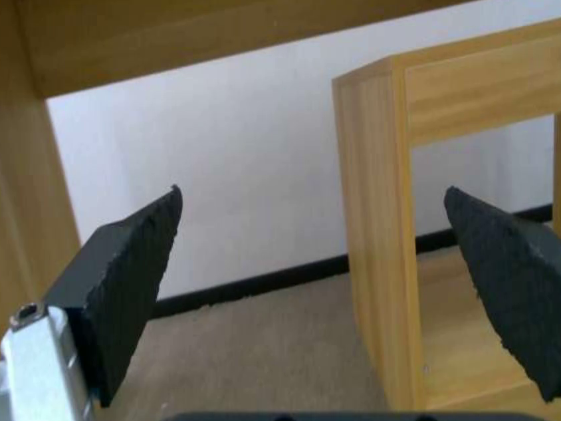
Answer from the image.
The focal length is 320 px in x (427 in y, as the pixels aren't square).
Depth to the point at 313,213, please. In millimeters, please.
1025 millimeters
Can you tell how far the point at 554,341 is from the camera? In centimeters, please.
7.6 centimeters
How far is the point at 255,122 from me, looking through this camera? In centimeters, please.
96.8 centimeters
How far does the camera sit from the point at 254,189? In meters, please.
1.006 meters
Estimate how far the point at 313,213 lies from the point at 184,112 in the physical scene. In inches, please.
17.9 inches
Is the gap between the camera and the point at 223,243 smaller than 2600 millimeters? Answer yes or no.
Yes
